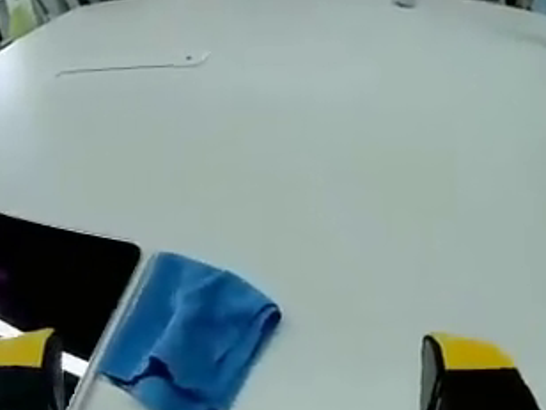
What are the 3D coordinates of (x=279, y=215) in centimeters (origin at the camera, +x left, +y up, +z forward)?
(-0.5, -0.8, 29.3)

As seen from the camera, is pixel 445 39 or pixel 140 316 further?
pixel 445 39

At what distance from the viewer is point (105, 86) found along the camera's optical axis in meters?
0.50

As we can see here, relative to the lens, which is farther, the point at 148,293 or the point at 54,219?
the point at 54,219

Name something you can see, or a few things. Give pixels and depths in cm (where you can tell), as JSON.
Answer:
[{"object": "dark rectangular mirror", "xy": [25, 283]}, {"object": "white table", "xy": [380, 132], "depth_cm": 37.3}, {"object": "thin cable", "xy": [132, 64]}, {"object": "crumpled blue cleaning cloth", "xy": [194, 336], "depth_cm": 20.6}]

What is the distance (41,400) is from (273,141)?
327 millimetres

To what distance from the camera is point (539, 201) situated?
0.938 ft

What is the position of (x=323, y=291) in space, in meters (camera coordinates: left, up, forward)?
(-0.034, -0.057, 0.242)

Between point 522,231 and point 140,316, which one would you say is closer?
point 140,316

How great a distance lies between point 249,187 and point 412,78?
29.8 cm

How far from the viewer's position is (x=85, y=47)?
0.67m

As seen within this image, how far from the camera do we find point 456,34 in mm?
606

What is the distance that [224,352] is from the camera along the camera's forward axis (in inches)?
8.23

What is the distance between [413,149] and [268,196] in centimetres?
15.5

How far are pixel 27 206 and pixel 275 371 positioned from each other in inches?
11.04

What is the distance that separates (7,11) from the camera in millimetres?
3334

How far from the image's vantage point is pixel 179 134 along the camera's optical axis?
386 millimetres

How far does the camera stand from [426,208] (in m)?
0.29
